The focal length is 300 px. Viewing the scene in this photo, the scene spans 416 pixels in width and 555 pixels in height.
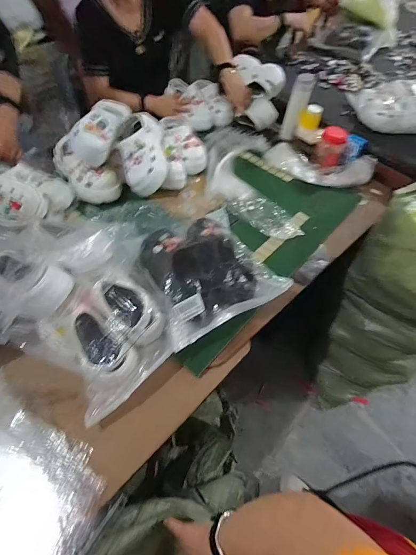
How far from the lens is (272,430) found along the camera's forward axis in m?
1.27

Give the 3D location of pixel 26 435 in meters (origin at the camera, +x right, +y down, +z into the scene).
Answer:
(-0.322, 0.279, 0.536)

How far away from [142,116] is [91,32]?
512mm

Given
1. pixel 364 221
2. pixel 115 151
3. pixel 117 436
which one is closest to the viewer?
pixel 117 436

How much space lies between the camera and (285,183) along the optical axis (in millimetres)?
1086

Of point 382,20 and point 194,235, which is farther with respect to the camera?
point 382,20

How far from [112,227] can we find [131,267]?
0.315 ft

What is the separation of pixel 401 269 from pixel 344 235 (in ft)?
0.69

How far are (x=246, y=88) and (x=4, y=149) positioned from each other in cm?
85.7

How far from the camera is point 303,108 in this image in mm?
1165

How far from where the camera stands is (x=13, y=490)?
19.46 inches

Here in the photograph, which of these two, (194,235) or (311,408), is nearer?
(194,235)

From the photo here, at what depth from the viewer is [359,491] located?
3.861 feet

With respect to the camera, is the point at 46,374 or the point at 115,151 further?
the point at 115,151

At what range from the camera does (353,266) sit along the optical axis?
3.373 feet

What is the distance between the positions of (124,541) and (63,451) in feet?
0.58

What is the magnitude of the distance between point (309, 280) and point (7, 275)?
0.71 meters

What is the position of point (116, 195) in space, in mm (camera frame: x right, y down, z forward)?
(-281, -251, 929)

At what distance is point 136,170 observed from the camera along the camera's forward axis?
0.86 meters

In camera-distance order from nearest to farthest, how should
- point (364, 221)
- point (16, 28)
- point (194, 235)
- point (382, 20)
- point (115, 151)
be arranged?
point (194, 235) → point (115, 151) → point (364, 221) → point (382, 20) → point (16, 28)

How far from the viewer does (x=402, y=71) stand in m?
1.58

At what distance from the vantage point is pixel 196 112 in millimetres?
1172

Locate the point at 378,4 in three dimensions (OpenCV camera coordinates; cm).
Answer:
(88.8, -142.2, 157.9)
